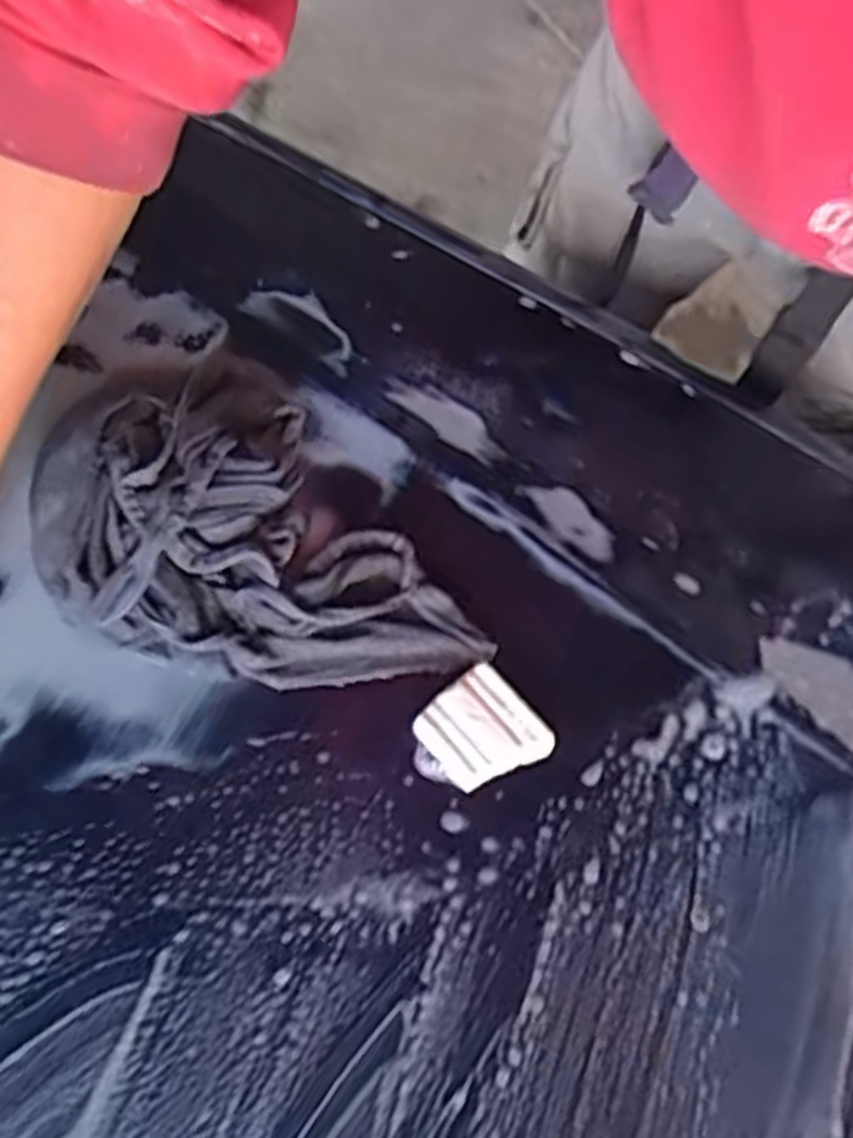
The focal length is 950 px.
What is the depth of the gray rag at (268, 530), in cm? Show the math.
Edge pixels: (37, 457), (492, 656)
Physical size ≈ 23.5 cm
Size in pixels = √((492 - 37)² + (656 - 457)²) = 497 px
Depth = focal length · physical size / size in pixels = 950 · 23.5 / 497 = 44.9 cm
